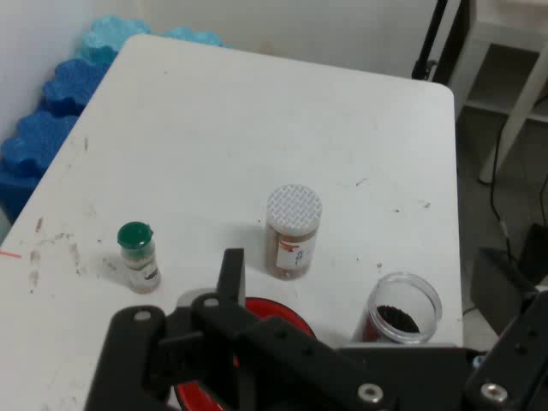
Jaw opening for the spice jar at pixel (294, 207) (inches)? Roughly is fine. approx. 2 inches
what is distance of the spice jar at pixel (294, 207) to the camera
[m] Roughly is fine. approx. 0.59 metres
